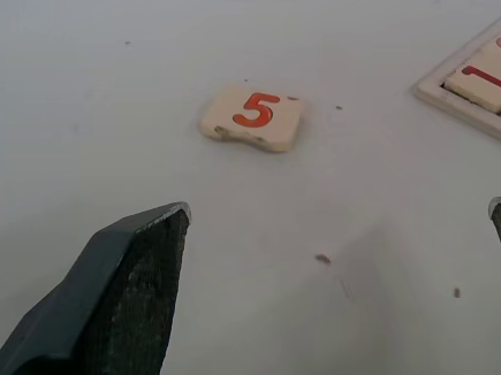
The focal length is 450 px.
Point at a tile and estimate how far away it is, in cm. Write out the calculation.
Location: (259, 117)
Edges: (209, 108), (298, 128)
Span in the image = √((298 − 209)² + (128 − 108)²) = 91 px
Real span ≈ 3.6 cm
Depth = focal length × real span ÷ span in the image = 450 × 3.6 ÷ 91 = 17.8 cm
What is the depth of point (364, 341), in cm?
11.7
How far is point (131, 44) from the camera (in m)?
0.206
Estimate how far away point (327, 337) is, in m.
0.117
